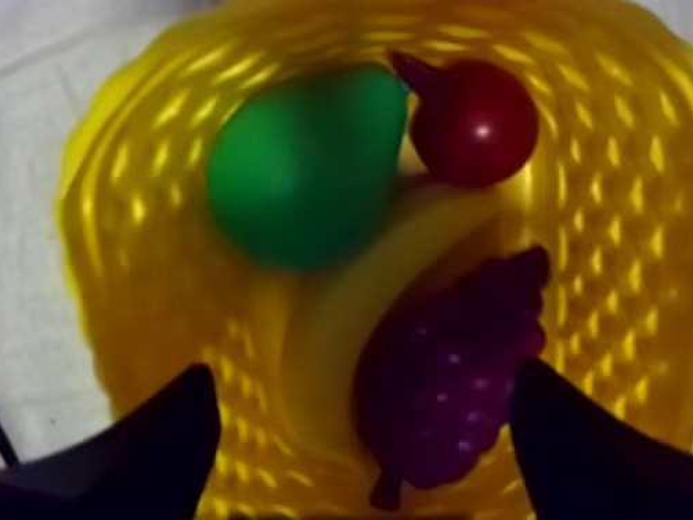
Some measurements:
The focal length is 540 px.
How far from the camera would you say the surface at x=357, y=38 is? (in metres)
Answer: It's 0.163 metres away.
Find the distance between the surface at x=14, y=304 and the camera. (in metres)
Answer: Its depth is about 0.239 metres.
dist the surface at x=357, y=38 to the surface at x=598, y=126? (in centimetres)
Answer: approx 9.1 centimetres
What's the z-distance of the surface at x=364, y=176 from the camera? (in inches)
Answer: Close to 6.7 inches.
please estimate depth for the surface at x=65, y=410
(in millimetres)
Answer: 256 millimetres or so.
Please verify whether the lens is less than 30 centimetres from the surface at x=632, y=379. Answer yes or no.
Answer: yes
